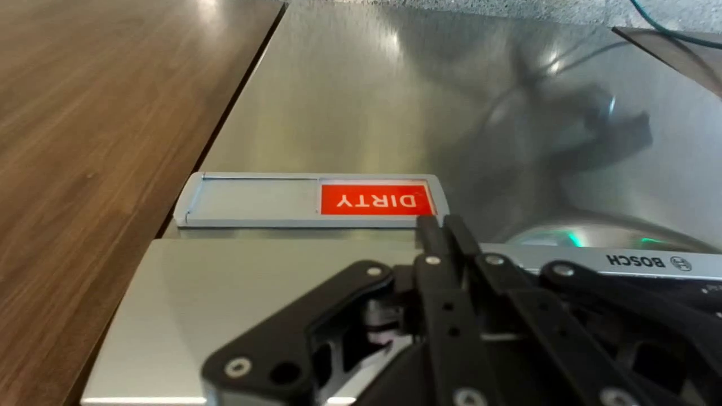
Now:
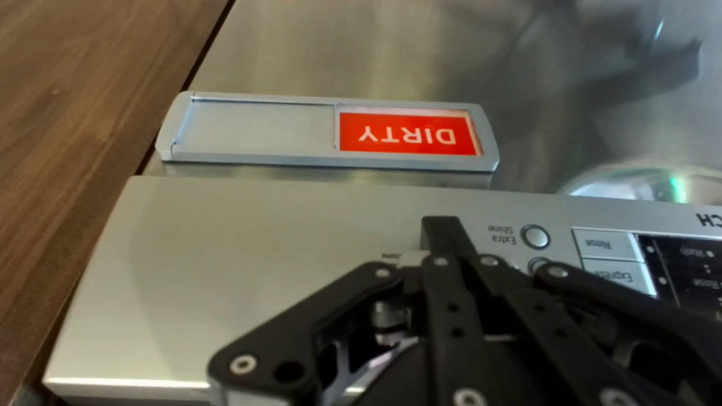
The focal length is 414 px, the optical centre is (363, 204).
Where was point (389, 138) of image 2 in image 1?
[361, 204]
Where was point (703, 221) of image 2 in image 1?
[611, 260]
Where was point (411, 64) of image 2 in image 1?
[382, 143]
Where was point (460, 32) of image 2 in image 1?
[424, 116]
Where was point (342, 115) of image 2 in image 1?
[323, 186]
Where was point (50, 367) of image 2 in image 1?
[87, 390]
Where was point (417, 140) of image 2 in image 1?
[384, 204]
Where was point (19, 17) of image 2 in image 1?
[59, 116]
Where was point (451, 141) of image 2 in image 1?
[412, 204]
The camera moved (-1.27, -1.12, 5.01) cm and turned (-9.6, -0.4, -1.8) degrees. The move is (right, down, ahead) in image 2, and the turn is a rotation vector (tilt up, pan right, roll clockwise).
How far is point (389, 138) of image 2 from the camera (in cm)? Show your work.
Same point in image 1: (361, 204)
Lens distortion: small
With the camera's turn undone = (361, 204) rotated by (9.6, 0.4, 1.8) degrees = (365, 134)
Parallax in x = 365 - 389 = -24 px
Pixels from centre = 365 - 363 = 2 px
Depth = (focal length * move right - pixels from centre * move ahead) / parallax = (414 * (-1.27) - 2 * 5.01) / (-24) = (-525.78 - 10.02) / (-24) = -535.8 / (-24) = 22.3 cm
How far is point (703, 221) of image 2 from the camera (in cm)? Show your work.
Same point in image 1: (611, 260)
Lens distortion: small
With the camera's turn undone = (611, 260) rotated by (9.6, 0.4, 1.8) degrees = (612, 198)
Parallax in x = 612 - 703 = -91 px
Pixels from centre = 612 - 363 = 249 px
Depth = (focal length * move right - pixels from centre * move ahead) / parallax = (414 * (-1.27) - 249 * 5.01) / (-91) = (-525.78 - 1247.49) / (-91) = -1773.27 / (-91) = 19.5 cm
